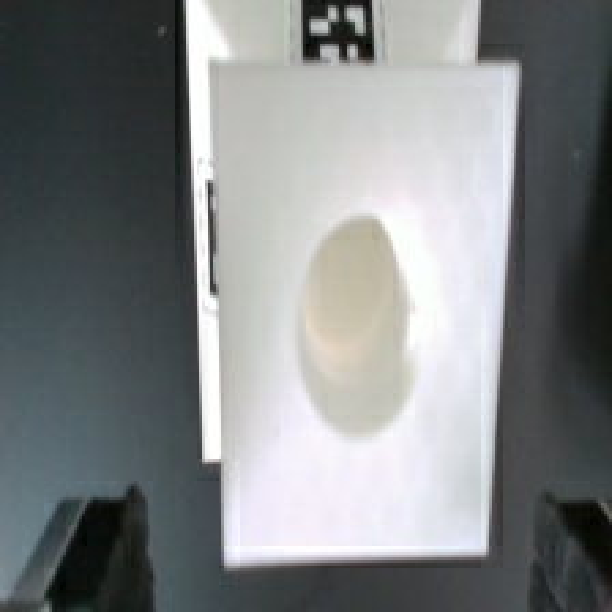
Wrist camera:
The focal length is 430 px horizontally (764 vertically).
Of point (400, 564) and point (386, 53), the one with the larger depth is point (400, 564).
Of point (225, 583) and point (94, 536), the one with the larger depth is point (225, 583).
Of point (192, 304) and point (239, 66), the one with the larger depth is point (192, 304).
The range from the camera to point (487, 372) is 8.5 centimeters.
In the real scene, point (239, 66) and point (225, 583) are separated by 12.3 centimeters, point to point.
